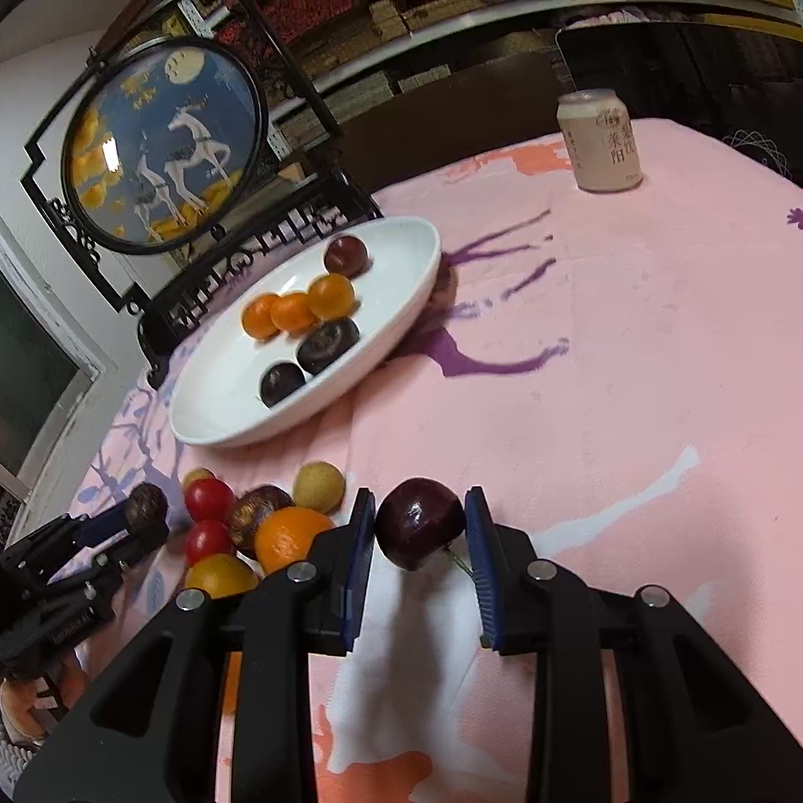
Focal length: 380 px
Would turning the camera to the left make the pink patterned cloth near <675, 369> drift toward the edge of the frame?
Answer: yes
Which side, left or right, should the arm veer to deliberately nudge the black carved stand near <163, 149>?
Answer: left
